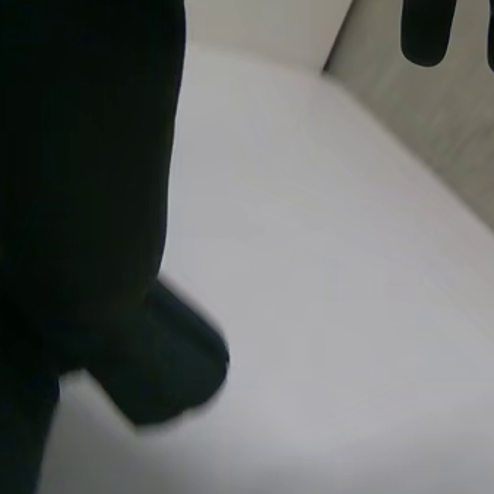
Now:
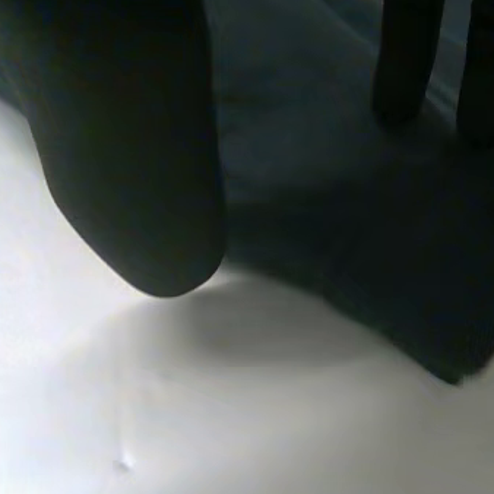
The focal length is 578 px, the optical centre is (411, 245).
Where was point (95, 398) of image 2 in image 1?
out of view
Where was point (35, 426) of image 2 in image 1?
out of view
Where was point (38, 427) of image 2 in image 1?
out of view
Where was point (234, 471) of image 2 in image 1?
out of view
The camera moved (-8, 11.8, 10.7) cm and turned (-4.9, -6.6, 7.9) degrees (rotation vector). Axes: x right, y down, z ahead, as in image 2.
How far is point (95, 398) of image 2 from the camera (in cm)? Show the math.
Match in image 1: out of view, so can't triangulate
Depth ≈ 10.4 cm
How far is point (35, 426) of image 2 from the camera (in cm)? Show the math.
Match in image 1: out of view, so can't triangulate
Depth ≈ 9.8 cm
